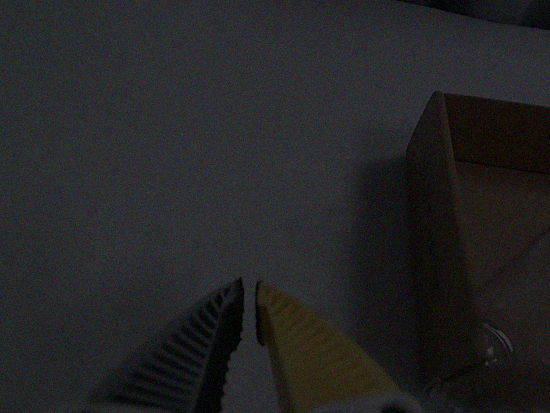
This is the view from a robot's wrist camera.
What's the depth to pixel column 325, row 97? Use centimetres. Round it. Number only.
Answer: 29
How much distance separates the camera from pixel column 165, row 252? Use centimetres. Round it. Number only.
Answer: 21
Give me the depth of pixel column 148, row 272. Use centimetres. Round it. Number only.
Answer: 21
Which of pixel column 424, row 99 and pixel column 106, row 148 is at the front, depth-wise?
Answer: pixel column 106, row 148
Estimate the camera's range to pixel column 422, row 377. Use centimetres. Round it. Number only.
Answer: 19
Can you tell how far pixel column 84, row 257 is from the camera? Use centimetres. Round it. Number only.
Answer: 21
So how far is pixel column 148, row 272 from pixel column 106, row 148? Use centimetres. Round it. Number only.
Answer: 10
